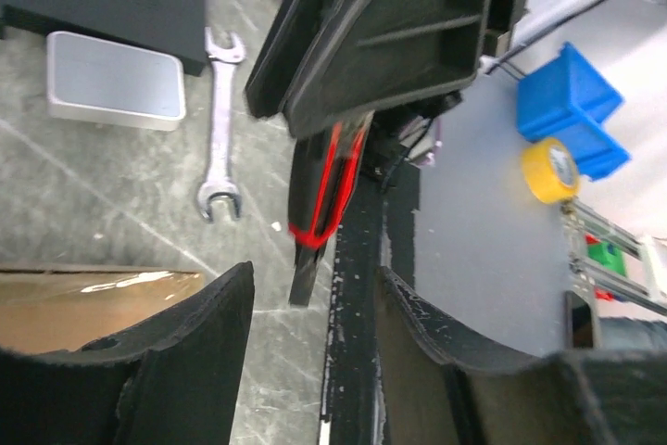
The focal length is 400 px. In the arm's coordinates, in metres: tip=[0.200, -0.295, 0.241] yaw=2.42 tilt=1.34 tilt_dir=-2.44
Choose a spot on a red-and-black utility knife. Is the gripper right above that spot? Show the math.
Red-and-black utility knife: at (326, 157)
Where the gripper would land: (175, 340)
Error right in the picture ≈ -0.001 m
Error up in the picture ≈ 0.046 m
Picture right, in the arm's axes = (cos(yaw), sin(yaw)) = (cos(2.42), sin(2.42)) = (-0.751, 0.661)
Picture up, in the arm's axes = (-sin(yaw), cos(yaw)) = (-0.661, -0.751)
Move = error right · picture right + error up · picture up = -0.001 · (-0.751, 0.661) + 0.046 · (-0.661, -0.751) = (-0.030, -0.035) m
Goal = tip + move = (0.200, -0.295) + (-0.030, -0.035) = (0.170, -0.330) m
Distance to move = √((-0.030)² + (-0.035)²) = 0.046 m
Lined up (within 0.02 m)? 0.046 ≥ 0.02, so no
